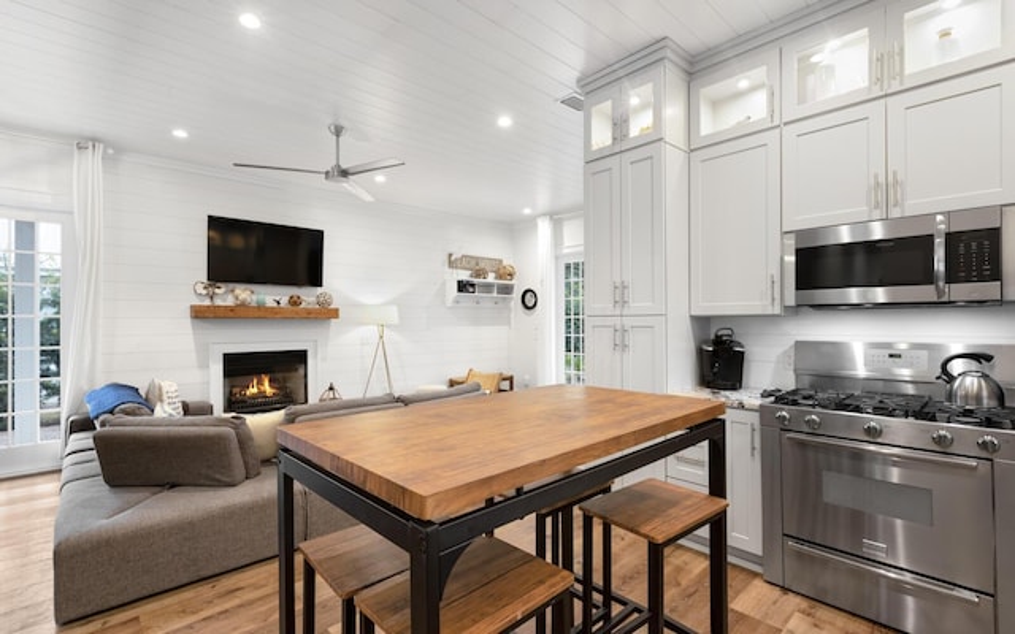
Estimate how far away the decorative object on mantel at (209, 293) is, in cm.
501.6
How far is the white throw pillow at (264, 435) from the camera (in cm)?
317.0
